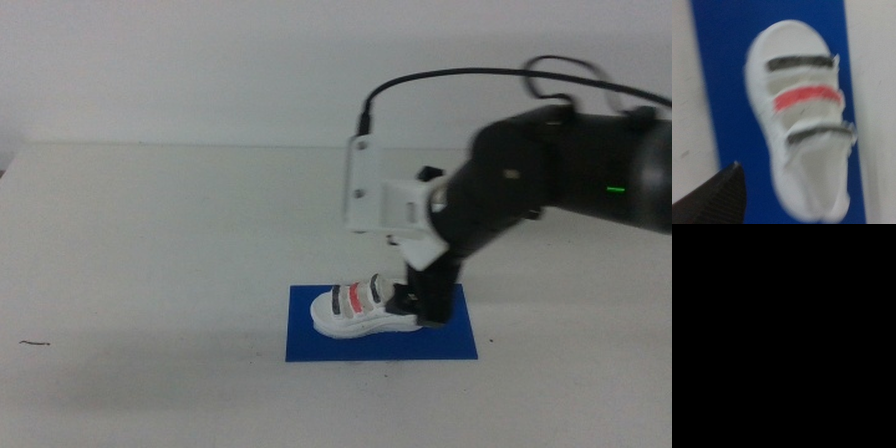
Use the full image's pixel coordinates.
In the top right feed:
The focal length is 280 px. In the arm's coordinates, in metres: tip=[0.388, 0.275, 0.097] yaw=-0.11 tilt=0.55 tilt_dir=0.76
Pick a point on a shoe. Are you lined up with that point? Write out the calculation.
Shoe: at (803, 137)
Where the gripper would land: (793, 172)
Error right in the picture ≈ 0.004 m
Error up in the picture ≈ 0.022 m
Picture right, in the arm's axes = (cos(yaw), sin(yaw)) = (cos(-0.11), sin(-0.11)) = (0.994, -0.110)
Picture up, in the arm's axes = (-sin(yaw), cos(yaw)) = (0.110, 0.994)
Move = error right * picture right + error up * picture up = 0.004 * (0.994, -0.110) + 0.022 * (0.110, 0.994) = (0.006, 0.021) m
Target = tip + move = (0.388, 0.275) + (0.006, 0.021) = (0.394, 0.296) m
Distance to move = sqrt(0.006^2 + 0.021^2) = 0.022 m
Lined up (within 0.02 m)? 0.022 >= 0.02, so no
